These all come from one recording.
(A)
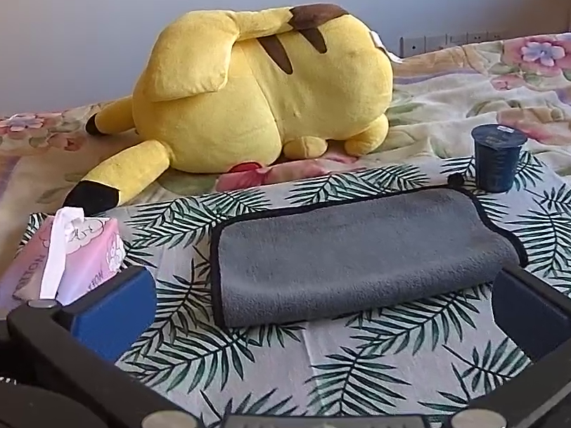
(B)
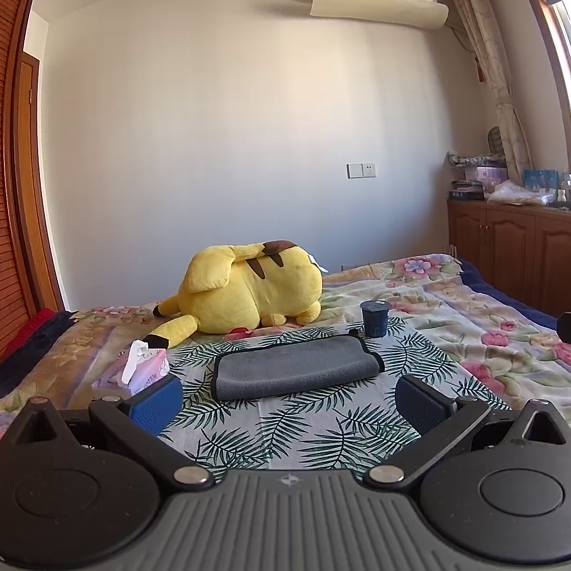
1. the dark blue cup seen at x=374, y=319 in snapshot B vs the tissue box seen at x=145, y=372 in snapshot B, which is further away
The dark blue cup
